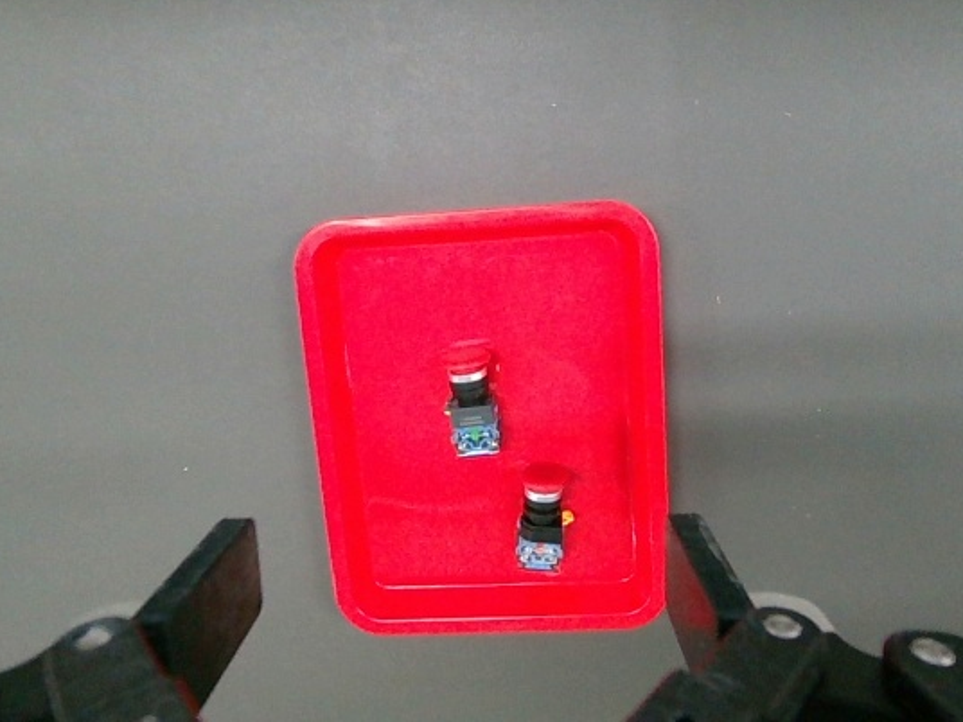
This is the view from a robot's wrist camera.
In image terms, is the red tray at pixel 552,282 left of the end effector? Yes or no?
no
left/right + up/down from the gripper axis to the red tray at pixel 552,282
Move the gripper 4 centimetres right and 4 centimetres up.
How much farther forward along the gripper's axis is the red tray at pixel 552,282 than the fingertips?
I'd say 37 centimetres.
